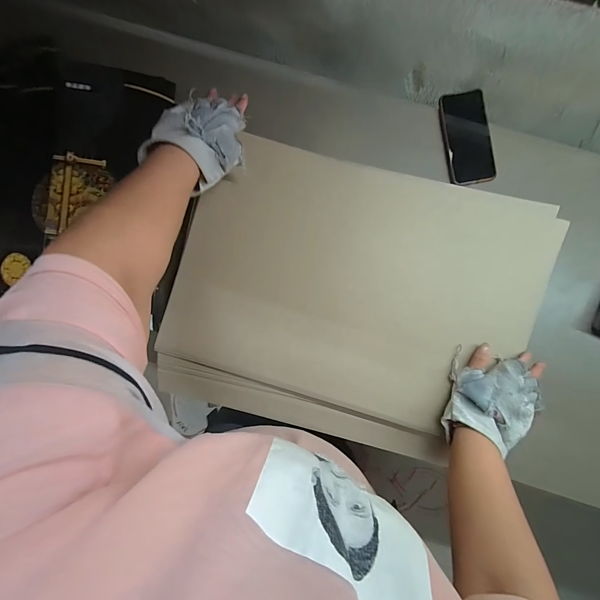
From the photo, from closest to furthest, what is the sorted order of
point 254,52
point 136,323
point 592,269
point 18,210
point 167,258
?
point 136,323, point 167,258, point 592,269, point 18,210, point 254,52

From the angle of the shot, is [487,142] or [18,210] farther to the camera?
[18,210]

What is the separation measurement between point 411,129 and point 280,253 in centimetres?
34.6

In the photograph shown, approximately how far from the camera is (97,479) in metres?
0.166

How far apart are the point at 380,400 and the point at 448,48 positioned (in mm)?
662

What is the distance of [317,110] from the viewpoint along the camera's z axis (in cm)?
63.1

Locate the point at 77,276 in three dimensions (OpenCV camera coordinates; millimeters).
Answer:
(-168, -17, 223)

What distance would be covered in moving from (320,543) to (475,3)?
721 millimetres

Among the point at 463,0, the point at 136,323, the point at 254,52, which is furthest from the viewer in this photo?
the point at 254,52

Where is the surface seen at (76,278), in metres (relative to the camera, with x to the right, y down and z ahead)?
(-0.167, -0.016, 0.221)

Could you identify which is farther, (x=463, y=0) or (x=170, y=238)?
(x=463, y=0)

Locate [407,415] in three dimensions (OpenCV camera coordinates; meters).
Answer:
(0.196, 0.211, 0.536)

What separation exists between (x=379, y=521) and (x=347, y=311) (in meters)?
0.407

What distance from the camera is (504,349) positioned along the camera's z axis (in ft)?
1.583

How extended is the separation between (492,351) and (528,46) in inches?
20.25

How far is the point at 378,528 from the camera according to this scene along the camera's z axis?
0.729 ft

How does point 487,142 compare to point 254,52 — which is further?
point 254,52

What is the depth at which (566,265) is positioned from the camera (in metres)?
0.603

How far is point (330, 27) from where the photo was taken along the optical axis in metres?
0.581

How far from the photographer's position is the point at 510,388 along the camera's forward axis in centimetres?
43.5

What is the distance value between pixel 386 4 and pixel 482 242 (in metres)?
0.436

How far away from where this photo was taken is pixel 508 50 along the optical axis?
0.510m

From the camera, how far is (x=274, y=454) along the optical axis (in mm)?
231
